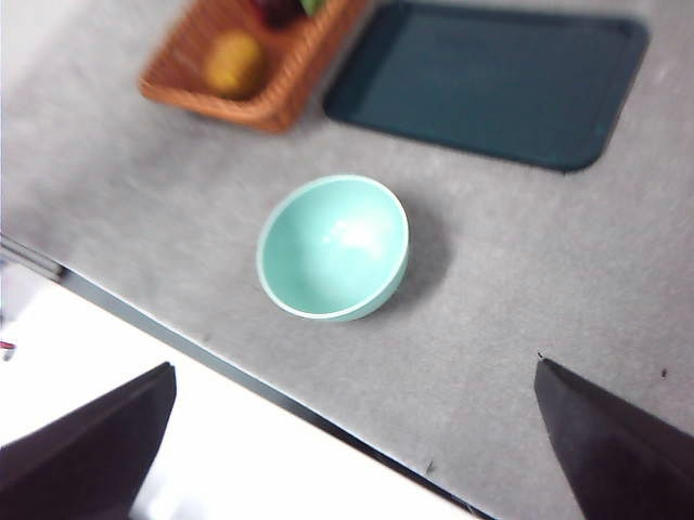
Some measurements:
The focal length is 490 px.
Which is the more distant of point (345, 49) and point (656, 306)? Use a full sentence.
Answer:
In terms of distance to the camera, between point (345, 49) and point (656, 306) the larger belongs to point (345, 49).
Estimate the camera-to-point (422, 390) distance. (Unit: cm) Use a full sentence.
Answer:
Point (422, 390) has a depth from the camera of 35.3 cm.
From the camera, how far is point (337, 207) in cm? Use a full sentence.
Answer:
In this image, the depth of point (337, 207) is roughly 40.5 cm.
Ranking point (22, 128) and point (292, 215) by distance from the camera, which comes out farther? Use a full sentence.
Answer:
Of point (22, 128) and point (292, 215), the one with the larger depth is point (22, 128).
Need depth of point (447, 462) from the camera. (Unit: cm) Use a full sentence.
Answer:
Point (447, 462) is at a depth of 32.7 cm.
